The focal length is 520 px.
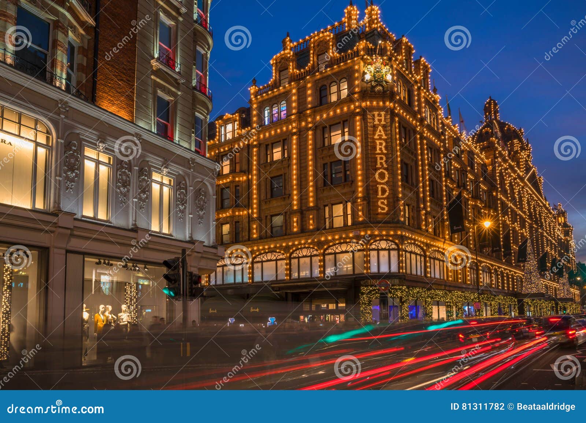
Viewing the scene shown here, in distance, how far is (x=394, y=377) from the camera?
15406 mm

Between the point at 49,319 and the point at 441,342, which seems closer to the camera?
the point at 49,319

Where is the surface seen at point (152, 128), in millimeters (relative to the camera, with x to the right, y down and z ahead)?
(-6796, -3995, 25312)

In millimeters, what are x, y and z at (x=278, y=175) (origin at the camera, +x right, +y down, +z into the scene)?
(-1478, -3705, 53594)

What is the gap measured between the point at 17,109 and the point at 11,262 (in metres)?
5.36

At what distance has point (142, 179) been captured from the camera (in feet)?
78.6

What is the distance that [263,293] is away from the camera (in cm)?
5116

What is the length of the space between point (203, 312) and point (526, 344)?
18.9 m

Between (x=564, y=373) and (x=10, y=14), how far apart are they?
22061 millimetres

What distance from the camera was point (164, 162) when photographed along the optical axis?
25453 mm

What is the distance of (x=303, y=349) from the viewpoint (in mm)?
22922

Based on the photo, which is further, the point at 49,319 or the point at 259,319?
the point at 259,319

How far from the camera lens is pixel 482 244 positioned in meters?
56.6

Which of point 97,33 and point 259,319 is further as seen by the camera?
point 259,319

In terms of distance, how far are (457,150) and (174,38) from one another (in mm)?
48907

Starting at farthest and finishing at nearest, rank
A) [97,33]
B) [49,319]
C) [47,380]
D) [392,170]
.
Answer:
[392,170] → [97,33] → [49,319] → [47,380]

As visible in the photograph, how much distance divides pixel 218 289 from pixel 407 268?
790 inches

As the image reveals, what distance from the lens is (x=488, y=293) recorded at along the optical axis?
2675 inches

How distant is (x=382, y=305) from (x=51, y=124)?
32.5 metres

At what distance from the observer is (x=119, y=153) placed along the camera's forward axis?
2294 centimetres

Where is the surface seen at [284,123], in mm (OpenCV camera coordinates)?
(-913, -8982, 53375)

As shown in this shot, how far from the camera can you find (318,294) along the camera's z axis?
4900 cm

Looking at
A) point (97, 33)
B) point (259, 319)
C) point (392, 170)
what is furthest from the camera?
point (392, 170)
